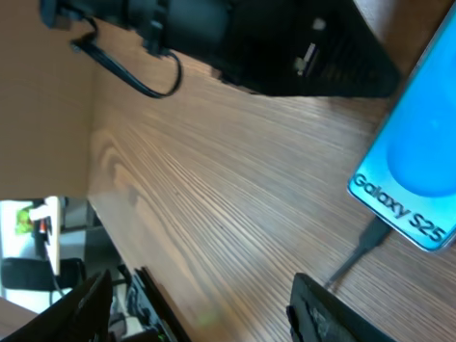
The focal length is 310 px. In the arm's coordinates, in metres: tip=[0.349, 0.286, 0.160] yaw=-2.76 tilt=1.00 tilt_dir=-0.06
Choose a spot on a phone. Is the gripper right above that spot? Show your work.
Phone: pixel (437, 164)
Going straight down, the gripper lands at: (419, 221)
Gap right in the image ~ 0.007 m
Gap up in the image ~ 0.035 m
Image right, in the arm's axes = (cos(yaw), sin(yaw)) = (cos(-2.76), sin(-2.76)) = (-0.928, -0.372)
Image up, in the arm's axes = (-sin(yaw), cos(yaw)) = (0.372, -0.928)
Move = gap right * image right + gap up * image up = 0.007 * (-0.928, -0.372) + 0.035 * (0.372, -0.928) = (0.007, -0.035) m
Target = tip + move = (0.349, 0.286) + (0.007, -0.035) = (0.356, 0.251) m
Distance to move = sqrt(0.007**2 + (-0.035)**2) = 0.036 m
Lined up (within 0.02 m)? 0.036 >= 0.02, so no
